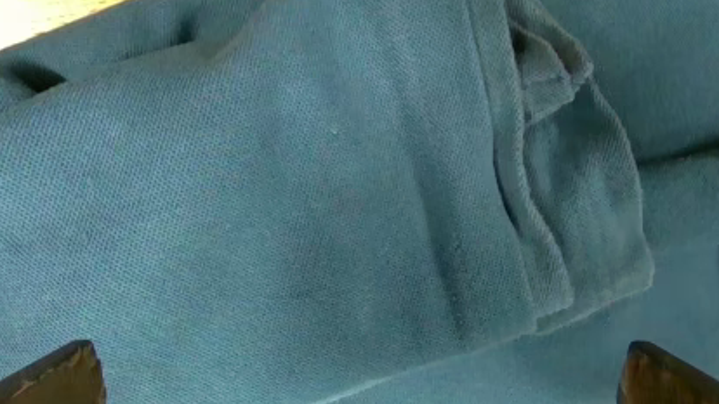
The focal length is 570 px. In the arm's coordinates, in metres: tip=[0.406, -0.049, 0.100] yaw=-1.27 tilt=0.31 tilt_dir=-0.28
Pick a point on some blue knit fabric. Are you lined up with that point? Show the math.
Blue knit fabric: at (313, 182)
Spot straight below the gripper: (315, 224)
Offset right in the picture ≈ -0.001 m
Offset up in the picture ≈ 0.013 m
Picture right, in the arm's axes = (cos(yaw), sin(yaw)) = (cos(-1.27), sin(-1.27)) = (0.296, -0.955)
Picture up, in the arm's axes = (-sin(yaw), cos(yaw)) = (0.955, 0.296)
Move = offset right × picture right + offset up × picture up = -0.001 × (0.296, -0.955) + 0.013 × (0.955, 0.296) = (0.012, 0.005) m
Target = tip + move = (0.406, -0.049) + (0.012, 0.005) = (0.418, -0.044) m
Distance to move = √(0.012² + 0.005²) = 0.013 m
Lined up (within 0.02 m)? 0.013 < 0.02, so yes
